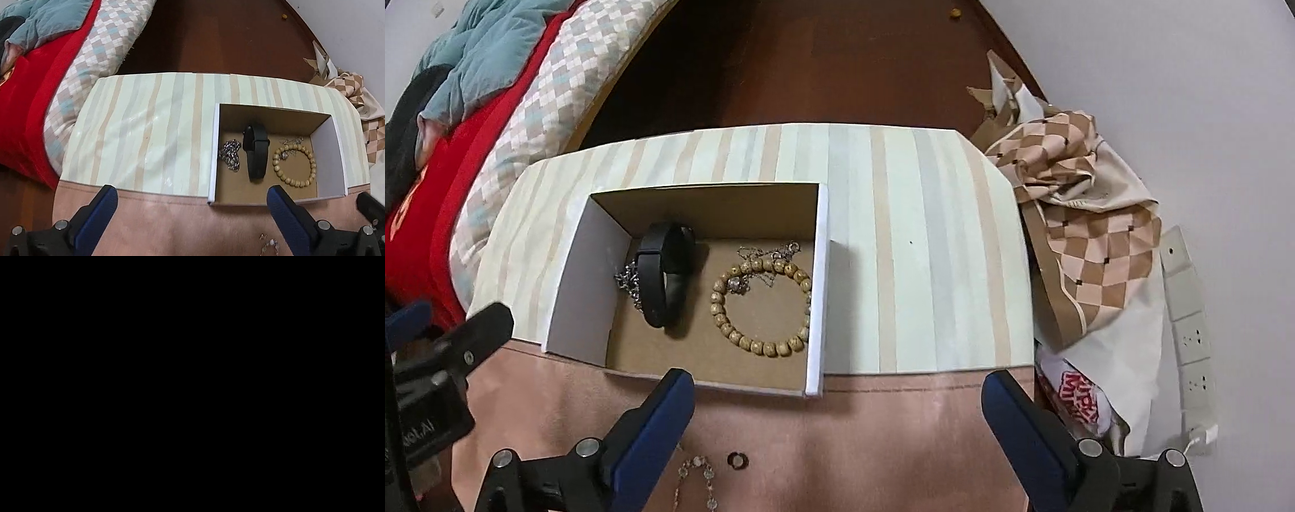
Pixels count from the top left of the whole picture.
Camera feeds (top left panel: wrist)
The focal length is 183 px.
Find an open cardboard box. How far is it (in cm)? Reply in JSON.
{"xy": [213, 152], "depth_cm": 19.2}
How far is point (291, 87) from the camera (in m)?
0.312
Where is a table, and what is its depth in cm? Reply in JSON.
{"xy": [160, 243], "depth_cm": 21.0}
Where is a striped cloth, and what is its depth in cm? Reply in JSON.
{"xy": [145, 122], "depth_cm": 29.2}
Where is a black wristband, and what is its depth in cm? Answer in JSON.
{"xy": [255, 150], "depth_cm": 21.6}
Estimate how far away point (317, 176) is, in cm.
23.1
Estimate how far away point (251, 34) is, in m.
1.079
